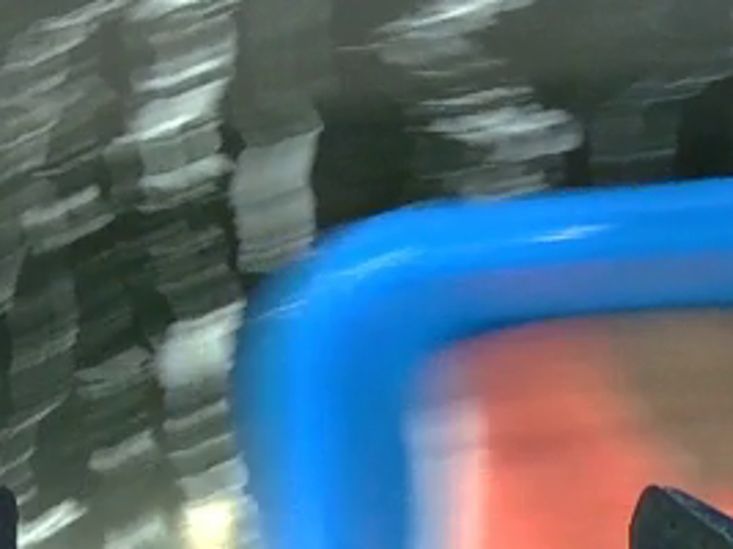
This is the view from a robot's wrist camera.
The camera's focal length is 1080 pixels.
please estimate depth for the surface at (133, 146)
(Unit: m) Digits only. 0.440
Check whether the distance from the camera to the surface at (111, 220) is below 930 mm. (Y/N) Y
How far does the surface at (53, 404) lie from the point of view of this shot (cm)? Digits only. 43.7
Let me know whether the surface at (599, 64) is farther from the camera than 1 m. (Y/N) N
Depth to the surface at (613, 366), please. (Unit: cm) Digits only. 33.4
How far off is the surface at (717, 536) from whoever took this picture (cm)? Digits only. 12.0
